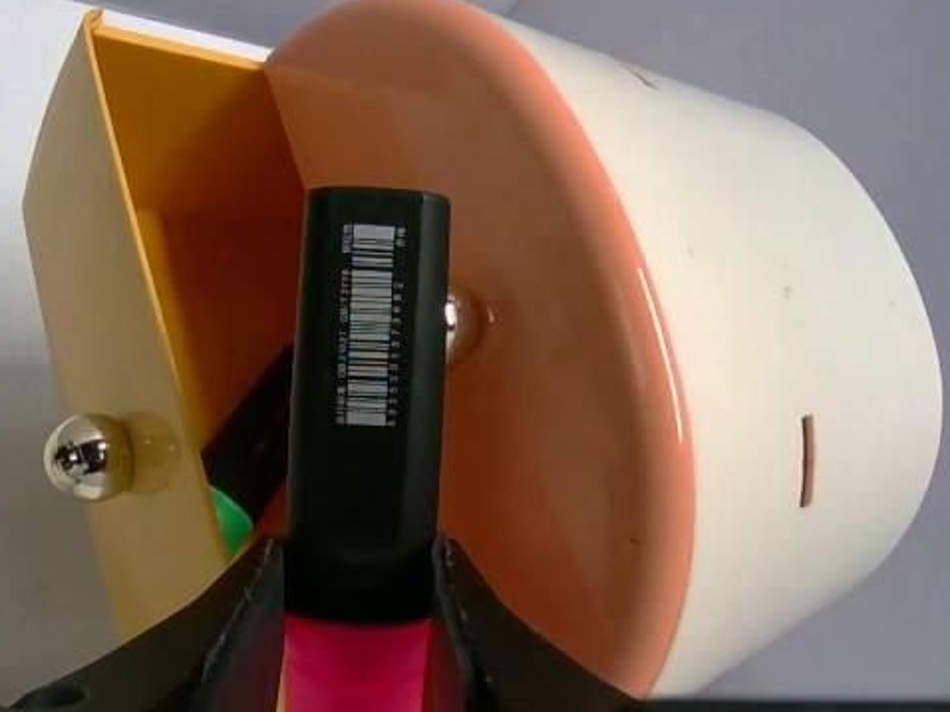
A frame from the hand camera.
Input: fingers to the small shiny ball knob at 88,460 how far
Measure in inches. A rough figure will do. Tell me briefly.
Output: I estimate 3 inches.
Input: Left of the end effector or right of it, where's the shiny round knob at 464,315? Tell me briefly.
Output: Easy: right.
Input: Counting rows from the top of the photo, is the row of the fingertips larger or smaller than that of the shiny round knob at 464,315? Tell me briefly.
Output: The row number is larger for the fingertips.
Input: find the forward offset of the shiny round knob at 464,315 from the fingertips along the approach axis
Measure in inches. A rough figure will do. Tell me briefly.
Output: 2 inches ahead.
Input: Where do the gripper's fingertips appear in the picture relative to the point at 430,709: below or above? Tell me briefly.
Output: In the picture, the gripper's fingertips are above the point at 430,709.
